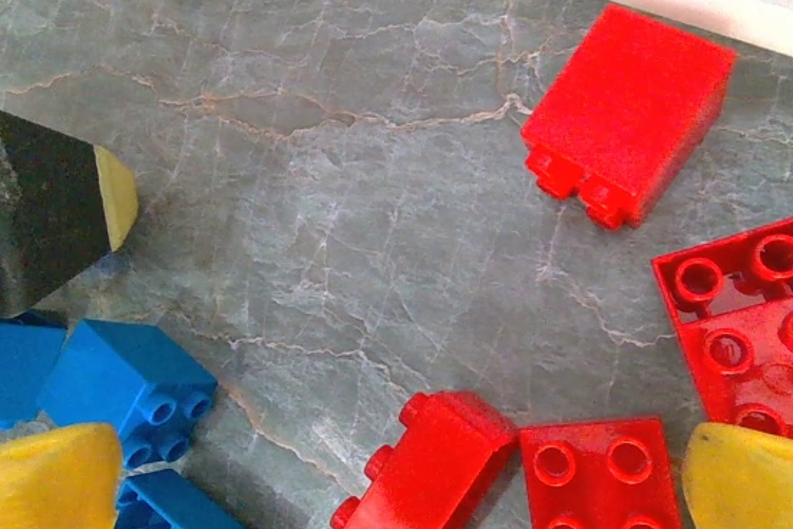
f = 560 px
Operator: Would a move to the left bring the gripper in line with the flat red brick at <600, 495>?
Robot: no
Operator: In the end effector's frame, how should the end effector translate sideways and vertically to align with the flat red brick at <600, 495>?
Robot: right by 43 mm; down by 31 mm
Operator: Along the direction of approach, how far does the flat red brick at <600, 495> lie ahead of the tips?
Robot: 16 mm
